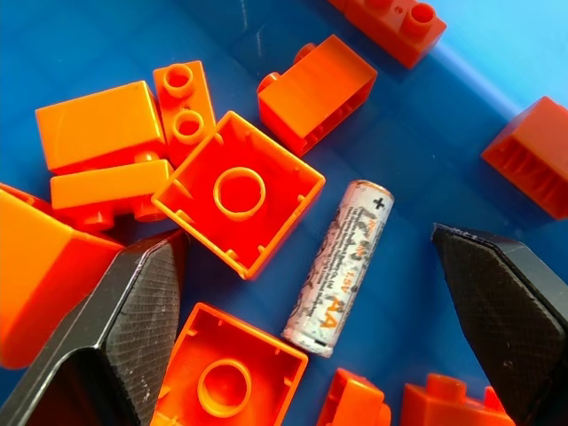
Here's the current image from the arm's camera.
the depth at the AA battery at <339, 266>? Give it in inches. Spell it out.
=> Four inches
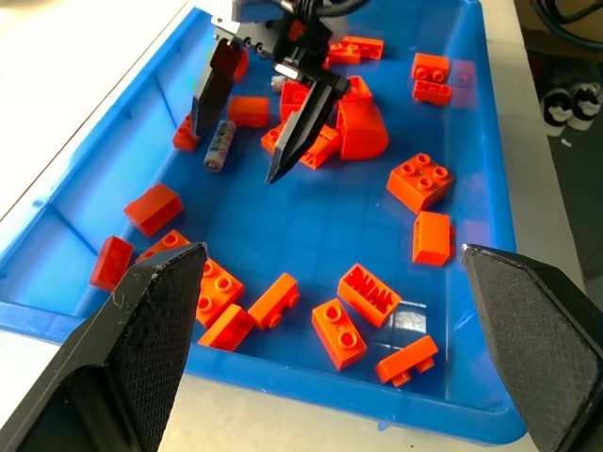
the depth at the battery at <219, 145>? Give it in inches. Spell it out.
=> Ten inches
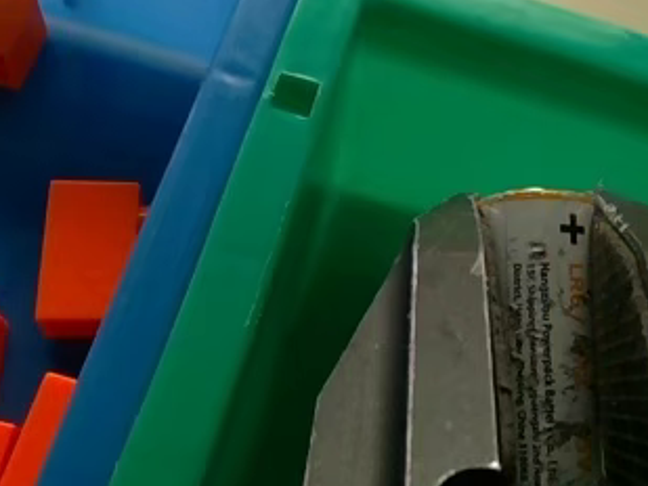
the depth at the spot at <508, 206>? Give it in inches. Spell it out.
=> Four inches
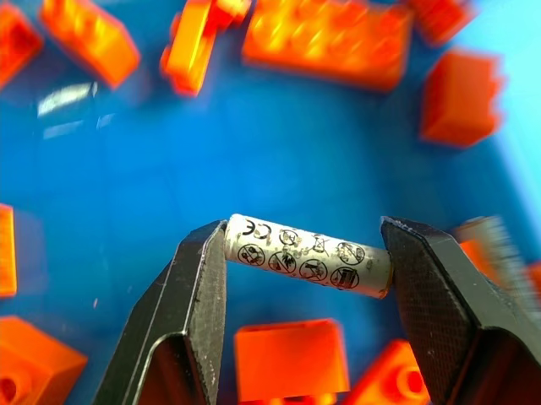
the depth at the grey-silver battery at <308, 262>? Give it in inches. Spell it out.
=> Four inches
